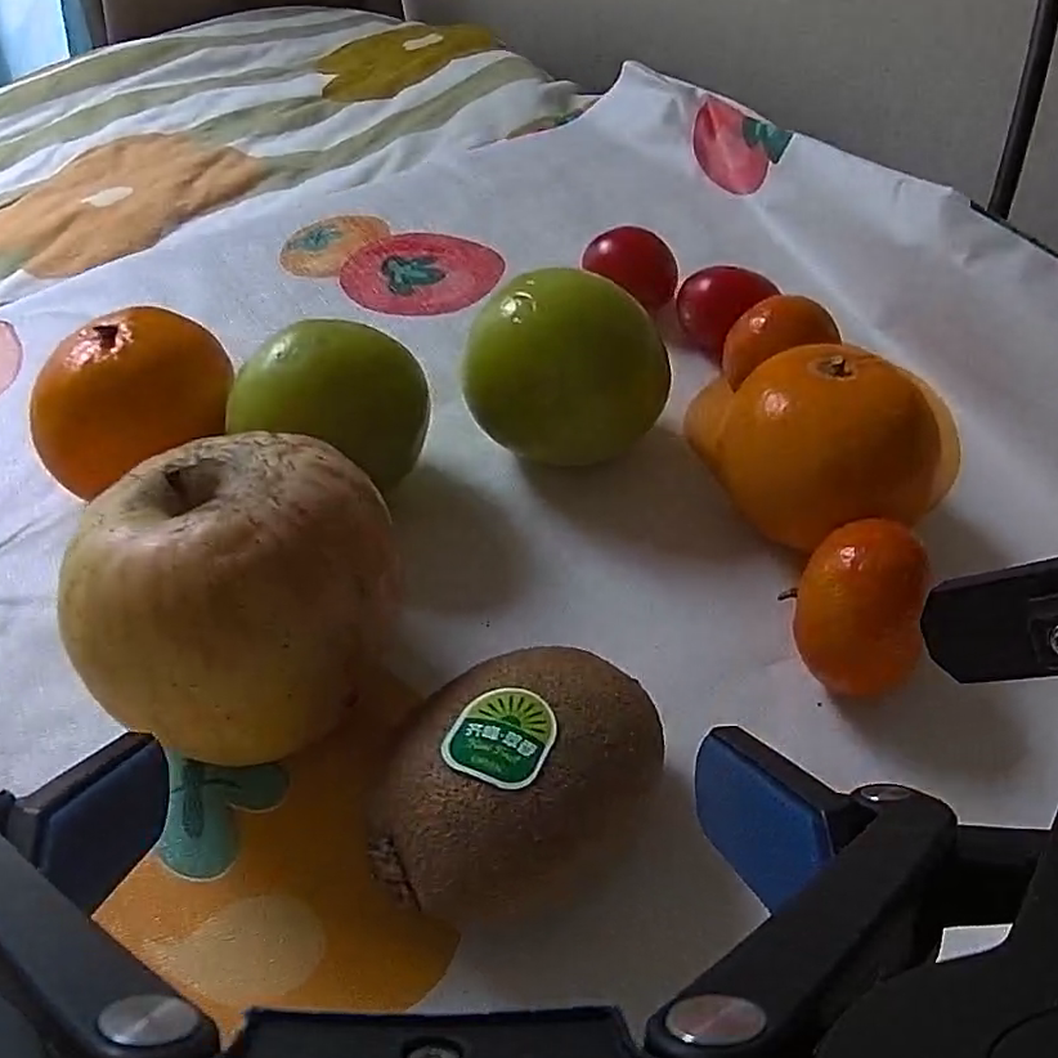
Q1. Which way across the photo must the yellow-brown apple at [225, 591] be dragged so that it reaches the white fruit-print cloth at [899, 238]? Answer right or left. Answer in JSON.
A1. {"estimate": "right"}

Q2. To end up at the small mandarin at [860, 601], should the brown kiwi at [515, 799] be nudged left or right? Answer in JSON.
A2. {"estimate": "right"}

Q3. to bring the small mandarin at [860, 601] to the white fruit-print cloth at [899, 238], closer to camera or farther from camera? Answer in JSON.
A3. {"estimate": "farther"}

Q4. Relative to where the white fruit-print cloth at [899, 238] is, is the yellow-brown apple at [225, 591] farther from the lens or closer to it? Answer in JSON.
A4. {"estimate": "closer"}

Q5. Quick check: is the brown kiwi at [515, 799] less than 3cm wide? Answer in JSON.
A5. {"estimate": false}

